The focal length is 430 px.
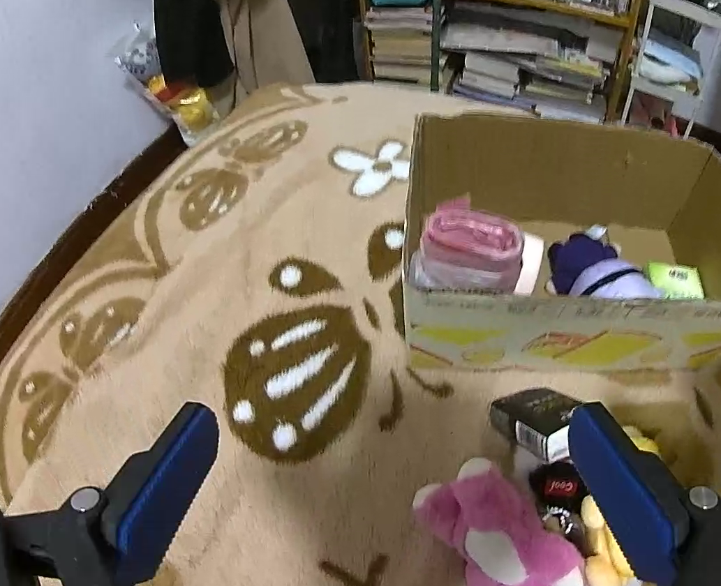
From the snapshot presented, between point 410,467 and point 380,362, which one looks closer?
point 410,467

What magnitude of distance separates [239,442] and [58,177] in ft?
3.446

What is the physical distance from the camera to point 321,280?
1.121 feet

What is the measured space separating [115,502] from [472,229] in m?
0.164

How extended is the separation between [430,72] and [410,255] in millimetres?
958

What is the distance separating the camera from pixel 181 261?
36.9 cm

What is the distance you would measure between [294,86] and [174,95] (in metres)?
0.618

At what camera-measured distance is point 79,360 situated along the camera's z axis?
338 mm

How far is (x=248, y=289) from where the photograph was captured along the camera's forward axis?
347 millimetres

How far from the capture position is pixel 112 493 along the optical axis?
2.73 inches

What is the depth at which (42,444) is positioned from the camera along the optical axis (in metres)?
0.276

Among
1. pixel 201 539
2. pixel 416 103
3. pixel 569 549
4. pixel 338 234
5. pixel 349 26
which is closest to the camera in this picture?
pixel 569 549

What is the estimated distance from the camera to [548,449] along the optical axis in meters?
0.203

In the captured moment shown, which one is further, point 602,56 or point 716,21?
point 602,56

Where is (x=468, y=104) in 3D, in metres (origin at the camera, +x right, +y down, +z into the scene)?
(0.137, -0.244, 0.506)

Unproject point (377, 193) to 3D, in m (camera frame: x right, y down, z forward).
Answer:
(0.016, -0.092, 0.393)

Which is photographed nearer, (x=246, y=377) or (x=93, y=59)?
(x=246, y=377)

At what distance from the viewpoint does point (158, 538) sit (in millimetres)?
72

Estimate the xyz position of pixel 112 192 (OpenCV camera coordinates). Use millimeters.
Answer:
(-740, -291, 1097)

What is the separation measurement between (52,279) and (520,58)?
4.525 ft

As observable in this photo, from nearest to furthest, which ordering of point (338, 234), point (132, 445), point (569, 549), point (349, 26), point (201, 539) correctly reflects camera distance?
1. point (569, 549)
2. point (201, 539)
3. point (132, 445)
4. point (338, 234)
5. point (349, 26)

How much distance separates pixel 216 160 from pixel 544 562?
0.512 meters

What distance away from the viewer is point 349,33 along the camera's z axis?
1.024 meters
